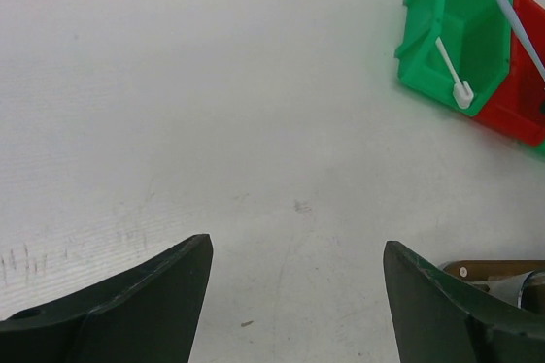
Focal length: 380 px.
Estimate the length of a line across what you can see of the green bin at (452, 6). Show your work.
True size ~ 13.2 cm
Edges: (405, 29), (509, 46)
Size in pixels = sqrt((509 - 405)**2 + (46 - 29)**2) = 105 px
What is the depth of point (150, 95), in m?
0.364
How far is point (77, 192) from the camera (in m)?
0.324
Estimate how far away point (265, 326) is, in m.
0.368
